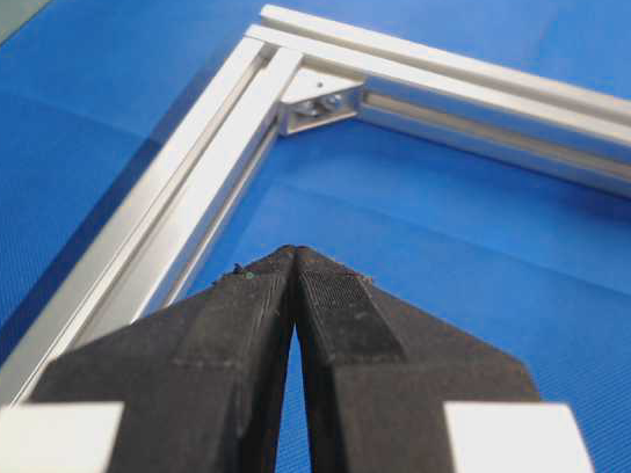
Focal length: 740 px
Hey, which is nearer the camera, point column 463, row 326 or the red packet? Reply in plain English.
I can't tell, because I don't see any red packet.

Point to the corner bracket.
column 321, row 102

